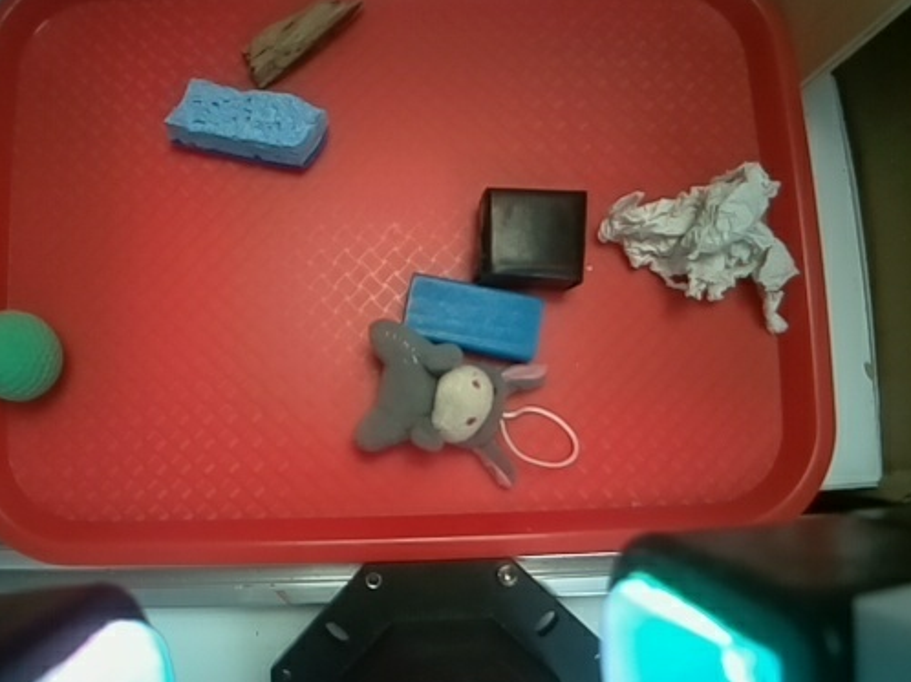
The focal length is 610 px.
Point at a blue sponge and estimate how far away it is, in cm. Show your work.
Position in the image: (247, 123)
Opposite edges: (175, 108), (324, 138)
Size in pixels = sqrt((324 - 175)^2 + (138 - 108)^2) = 152 px
True size: about 6.8 cm
Distance from the camera = focal length * true size / size in pixels = 610 * 6.8 / 152 = 27.3 cm
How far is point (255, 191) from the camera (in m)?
0.279
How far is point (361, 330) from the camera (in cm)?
27.5
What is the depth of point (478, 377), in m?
0.248
